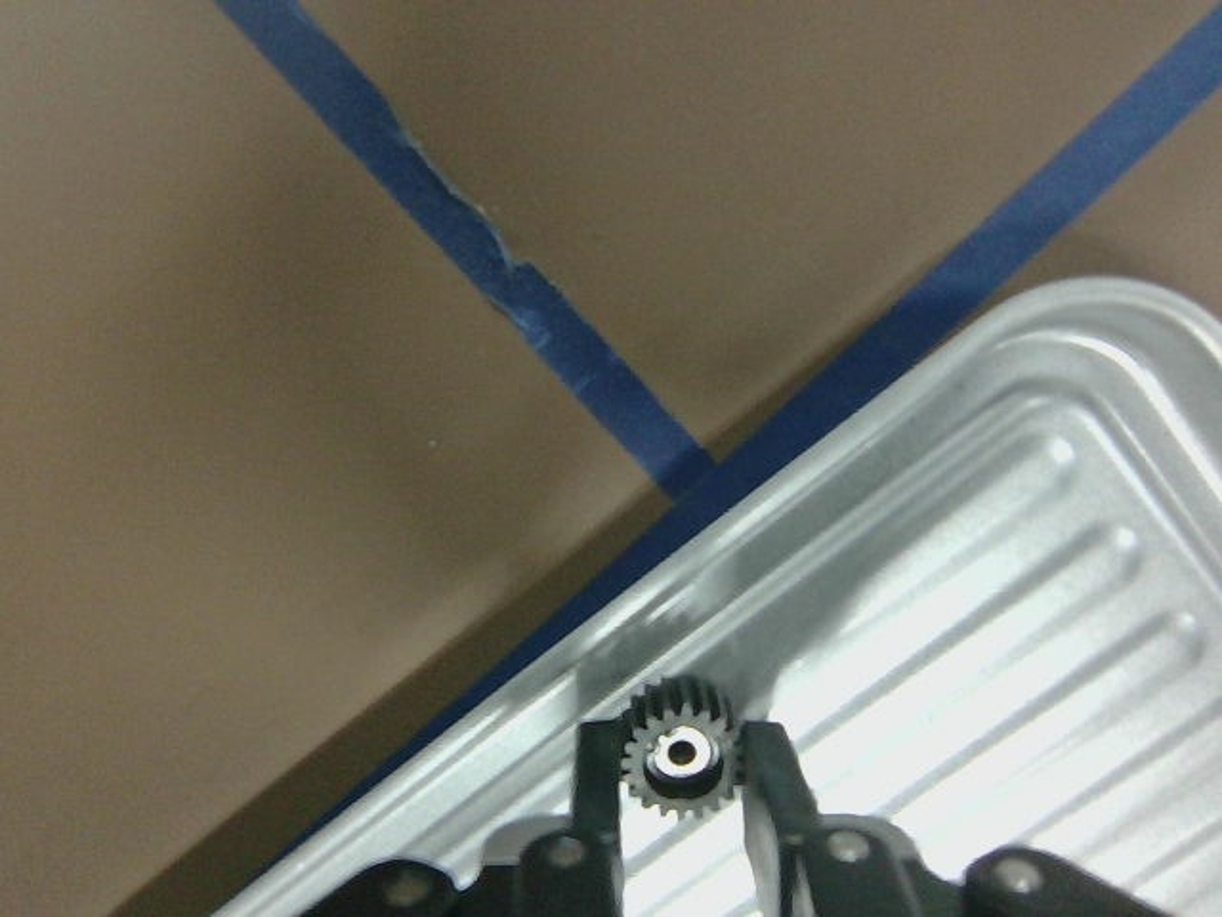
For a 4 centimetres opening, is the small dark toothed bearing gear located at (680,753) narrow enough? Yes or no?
yes
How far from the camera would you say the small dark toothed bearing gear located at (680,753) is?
That's 145 millimetres.
